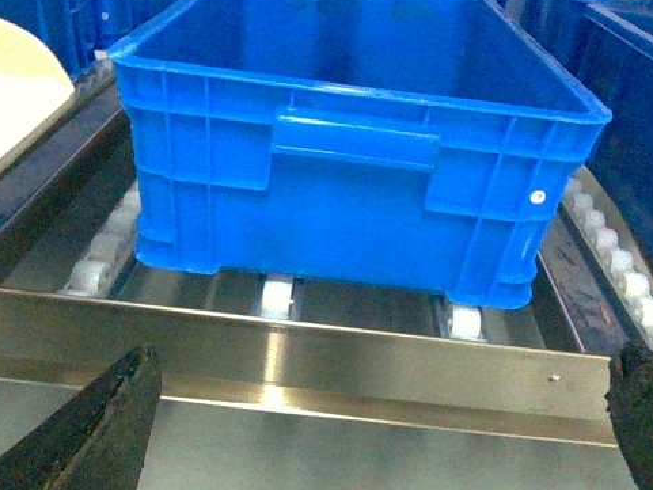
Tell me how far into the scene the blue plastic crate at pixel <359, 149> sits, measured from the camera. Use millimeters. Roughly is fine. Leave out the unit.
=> 334
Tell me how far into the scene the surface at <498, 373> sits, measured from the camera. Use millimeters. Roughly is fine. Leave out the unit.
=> 380
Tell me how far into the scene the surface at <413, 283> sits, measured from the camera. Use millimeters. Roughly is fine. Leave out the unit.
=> 419
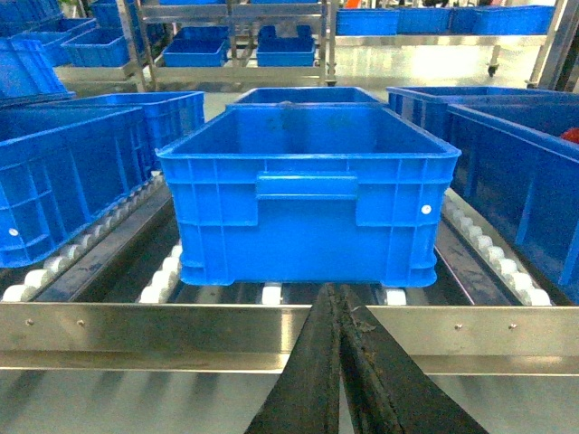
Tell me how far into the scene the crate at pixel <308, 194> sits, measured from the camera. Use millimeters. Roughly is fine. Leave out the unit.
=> 365
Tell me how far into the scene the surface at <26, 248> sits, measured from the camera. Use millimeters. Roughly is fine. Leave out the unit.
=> 479
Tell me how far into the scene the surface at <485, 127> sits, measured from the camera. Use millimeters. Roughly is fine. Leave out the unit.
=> 602
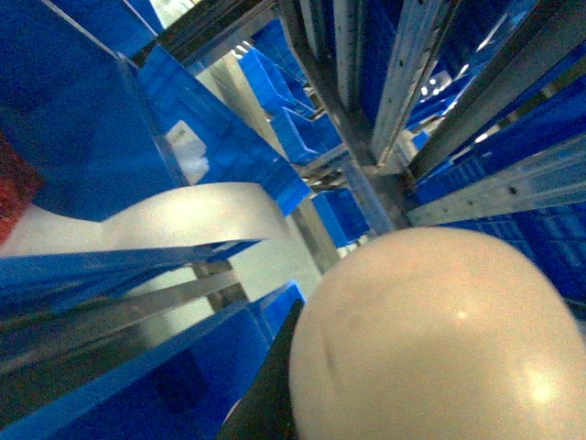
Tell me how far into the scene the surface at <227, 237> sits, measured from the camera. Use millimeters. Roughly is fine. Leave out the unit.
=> 517
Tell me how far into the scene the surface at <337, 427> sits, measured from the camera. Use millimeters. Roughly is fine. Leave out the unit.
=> 70
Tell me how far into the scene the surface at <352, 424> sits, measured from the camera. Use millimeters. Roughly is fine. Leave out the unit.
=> 68
